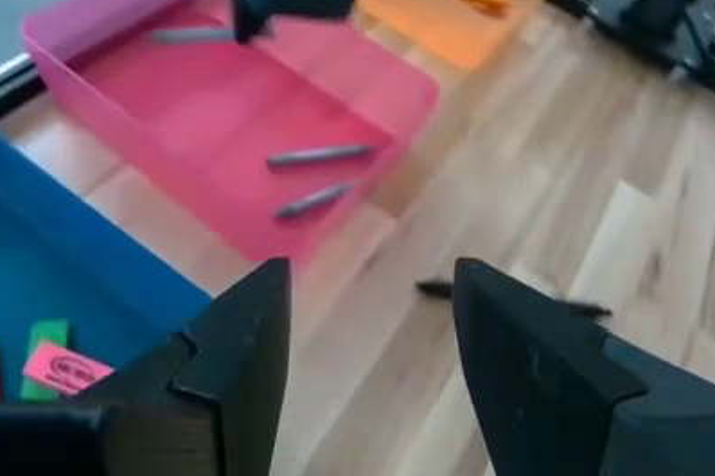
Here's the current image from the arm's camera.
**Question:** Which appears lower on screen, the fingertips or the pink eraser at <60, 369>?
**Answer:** the pink eraser at <60, 369>

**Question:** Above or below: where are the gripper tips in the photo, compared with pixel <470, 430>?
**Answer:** above

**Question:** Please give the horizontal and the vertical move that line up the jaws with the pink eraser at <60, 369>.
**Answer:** left by 15.9 cm and down by 14.8 cm

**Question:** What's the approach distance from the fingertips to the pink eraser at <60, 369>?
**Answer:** about 16.8 cm

